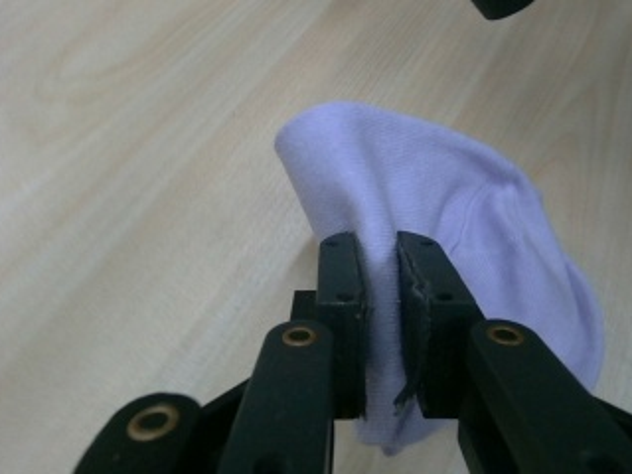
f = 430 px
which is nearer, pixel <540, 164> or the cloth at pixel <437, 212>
cloth at pixel <437, 212>
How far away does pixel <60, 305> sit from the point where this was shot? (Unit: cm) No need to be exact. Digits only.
14
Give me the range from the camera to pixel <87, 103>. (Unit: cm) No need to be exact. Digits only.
18
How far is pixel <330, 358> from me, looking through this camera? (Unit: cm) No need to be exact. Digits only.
6
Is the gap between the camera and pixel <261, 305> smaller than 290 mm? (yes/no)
yes
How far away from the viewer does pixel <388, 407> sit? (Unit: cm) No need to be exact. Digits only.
9
